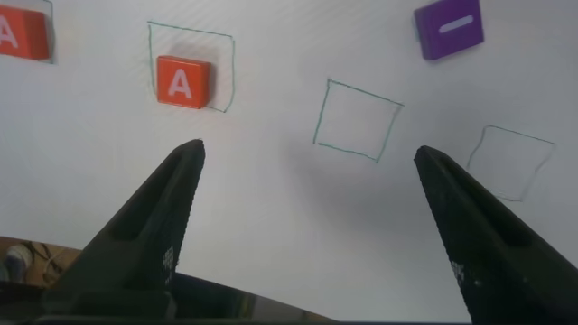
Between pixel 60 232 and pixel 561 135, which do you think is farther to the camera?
pixel 60 232

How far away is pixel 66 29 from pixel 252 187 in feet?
0.549

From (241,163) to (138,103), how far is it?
0.086 meters

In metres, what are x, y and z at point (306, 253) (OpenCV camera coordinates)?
(0.017, 0.074, 0.249)

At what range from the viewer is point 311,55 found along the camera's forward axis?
7.44 inches

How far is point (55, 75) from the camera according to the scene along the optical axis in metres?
0.209

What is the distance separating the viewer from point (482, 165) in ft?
0.680

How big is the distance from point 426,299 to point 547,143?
15.6 cm

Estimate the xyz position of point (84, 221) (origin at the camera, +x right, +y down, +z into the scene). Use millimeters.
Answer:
(-179, 49, 257)

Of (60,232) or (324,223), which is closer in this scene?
(324,223)

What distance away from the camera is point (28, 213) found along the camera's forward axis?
25.8cm

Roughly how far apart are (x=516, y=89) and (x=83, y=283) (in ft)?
0.787

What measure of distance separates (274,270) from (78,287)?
0.210 m

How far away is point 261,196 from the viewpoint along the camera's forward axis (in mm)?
231

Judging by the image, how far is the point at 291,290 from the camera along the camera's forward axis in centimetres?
26.6

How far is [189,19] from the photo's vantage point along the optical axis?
0.187 m

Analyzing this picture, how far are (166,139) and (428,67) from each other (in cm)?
18.9

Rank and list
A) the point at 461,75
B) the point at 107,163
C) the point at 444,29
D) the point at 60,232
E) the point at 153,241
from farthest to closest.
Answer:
1. the point at 60,232
2. the point at 107,163
3. the point at 461,75
4. the point at 444,29
5. the point at 153,241

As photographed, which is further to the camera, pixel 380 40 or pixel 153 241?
pixel 380 40

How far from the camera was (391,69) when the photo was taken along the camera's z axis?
188 mm

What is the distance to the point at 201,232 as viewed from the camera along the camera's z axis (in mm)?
250

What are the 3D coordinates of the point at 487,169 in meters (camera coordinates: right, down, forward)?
(0.144, 0.002, 0.208)

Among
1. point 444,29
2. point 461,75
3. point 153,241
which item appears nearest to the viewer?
point 153,241
